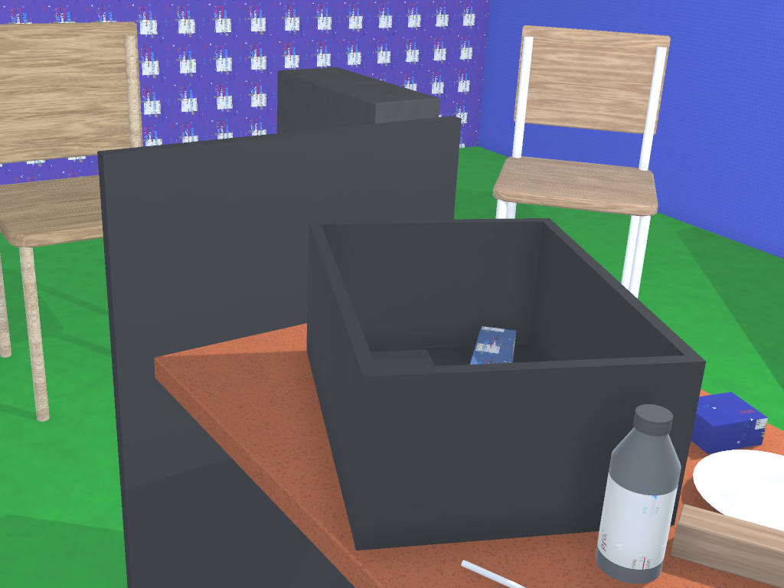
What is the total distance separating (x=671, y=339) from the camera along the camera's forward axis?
2.832ft

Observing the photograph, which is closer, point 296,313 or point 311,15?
point 296,313

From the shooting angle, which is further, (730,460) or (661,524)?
(730,460)

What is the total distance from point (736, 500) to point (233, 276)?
70.9 centimetres

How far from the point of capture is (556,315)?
1134 mm

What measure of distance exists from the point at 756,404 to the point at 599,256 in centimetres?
112.0

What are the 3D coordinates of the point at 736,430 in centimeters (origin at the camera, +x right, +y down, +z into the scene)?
(36.4, 14.5, 101.0)

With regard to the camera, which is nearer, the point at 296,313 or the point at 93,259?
the point at 296,313

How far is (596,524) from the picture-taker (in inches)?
34.26

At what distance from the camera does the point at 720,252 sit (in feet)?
11.857

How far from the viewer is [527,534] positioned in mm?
860

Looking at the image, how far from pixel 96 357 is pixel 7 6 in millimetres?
1726

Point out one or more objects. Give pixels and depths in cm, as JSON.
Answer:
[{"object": "box", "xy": [726, 423], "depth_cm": 100.2}]

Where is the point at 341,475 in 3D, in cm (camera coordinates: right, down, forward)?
(-4.8, 17.2, 90.7)

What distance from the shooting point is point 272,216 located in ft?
4.307

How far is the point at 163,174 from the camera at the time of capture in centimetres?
119.9

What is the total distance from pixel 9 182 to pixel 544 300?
10.346ft

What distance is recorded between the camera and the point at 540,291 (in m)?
1.185
